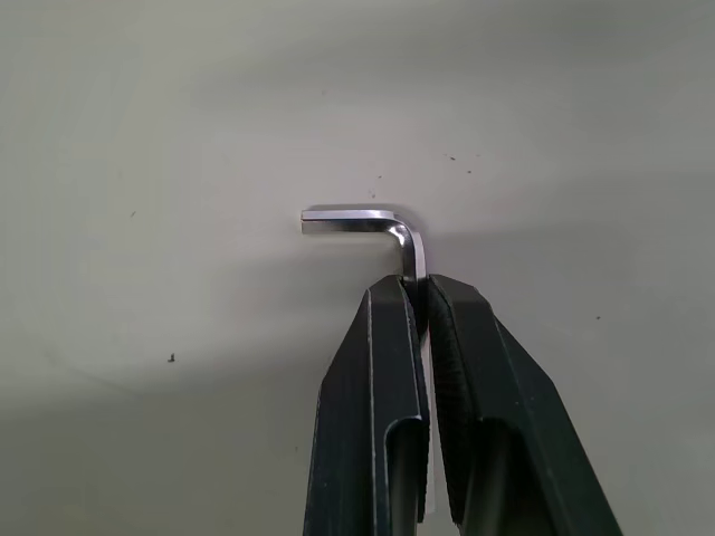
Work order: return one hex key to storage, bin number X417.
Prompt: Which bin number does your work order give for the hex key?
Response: The work order gives bin number X417.

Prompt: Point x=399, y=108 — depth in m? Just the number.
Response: 0.110

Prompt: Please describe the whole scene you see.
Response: My dark gripper jaws reach in from the bottom, on either side of a shiny bent metal hex key. It is on a plain, pale grey surface with soft shadows. A few tiny dark specks are scattered around it.

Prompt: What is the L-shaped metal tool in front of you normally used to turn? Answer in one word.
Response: Screws

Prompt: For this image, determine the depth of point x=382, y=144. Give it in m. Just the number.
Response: 0.109

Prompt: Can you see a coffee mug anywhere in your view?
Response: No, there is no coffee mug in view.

